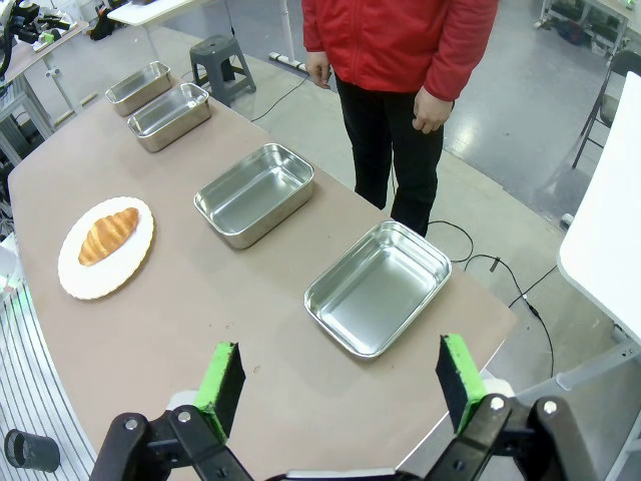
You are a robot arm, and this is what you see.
### Distance of the bread @ 108,235 from the lens? Tell me briefly.
The bread @ 108,235 sits about 57.0 cm away.

### Does the pan @ 380,289 lie beyond 70 cm of the camera? Reply YES or NO.
NO

### Give me the direct distance from the pan @ 380,289 to the surface at 107,343. Tell me briefly.
About 44.0 cm.

### What distance is there between the bread @ 108,235 and the surface at 489,187? Tell me briefly.
Best guess: 172.8 cm.

### What is the distance between the surface at 268,193 and the surface at 100,439, measured point to point? Tell me briefly.
I get 49.7 cm.

### The surface at 100,439 nearer to the lens than the surface at 268,193? Reply YES or NO.
YES

